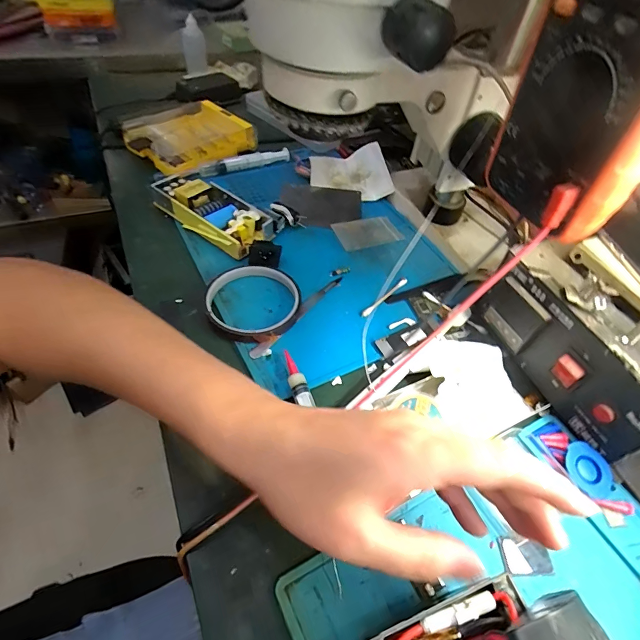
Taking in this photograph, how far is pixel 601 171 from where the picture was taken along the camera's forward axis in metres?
0.201

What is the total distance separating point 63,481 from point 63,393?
234 mm

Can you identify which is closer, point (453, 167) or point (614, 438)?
point (614, 438)

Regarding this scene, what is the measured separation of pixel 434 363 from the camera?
31.3 cm

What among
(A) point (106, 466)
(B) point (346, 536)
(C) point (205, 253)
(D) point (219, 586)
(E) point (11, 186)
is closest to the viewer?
(B) point (346, 536)

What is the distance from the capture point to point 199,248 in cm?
40.4

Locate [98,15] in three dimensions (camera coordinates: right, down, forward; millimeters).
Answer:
(-366, -505, 658)

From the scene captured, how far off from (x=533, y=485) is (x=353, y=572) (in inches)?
5.01

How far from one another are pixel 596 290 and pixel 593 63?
14.0cm

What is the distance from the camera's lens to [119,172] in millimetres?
511

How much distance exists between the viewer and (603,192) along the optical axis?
20.7 centimetres

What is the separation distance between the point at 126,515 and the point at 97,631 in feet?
2.425

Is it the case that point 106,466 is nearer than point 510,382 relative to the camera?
No

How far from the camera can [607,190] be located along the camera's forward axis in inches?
8.08

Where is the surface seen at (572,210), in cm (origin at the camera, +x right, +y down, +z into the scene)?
(14.8, -6.4, 22.1)

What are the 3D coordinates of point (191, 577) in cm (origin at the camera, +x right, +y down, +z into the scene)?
(-7.6, 15.2, 22.2)

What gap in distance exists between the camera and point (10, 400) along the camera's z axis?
0.995 metres

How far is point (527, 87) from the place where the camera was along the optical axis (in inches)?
8.85

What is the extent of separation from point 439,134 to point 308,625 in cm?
37.1

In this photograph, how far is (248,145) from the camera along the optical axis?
1.755ft

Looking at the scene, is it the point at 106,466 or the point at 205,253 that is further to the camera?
the point at 106,466

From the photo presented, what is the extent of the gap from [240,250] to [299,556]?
0.275 metres

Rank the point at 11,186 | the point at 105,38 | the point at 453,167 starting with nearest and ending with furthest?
1. the point at 453,167
2. the point at 105,38
3. the point at 11,186
